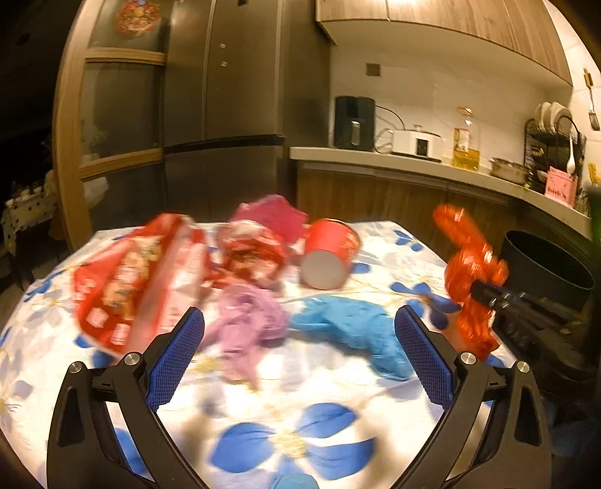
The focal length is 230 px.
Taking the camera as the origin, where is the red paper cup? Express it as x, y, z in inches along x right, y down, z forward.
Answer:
1.5, -0.1, 10.1
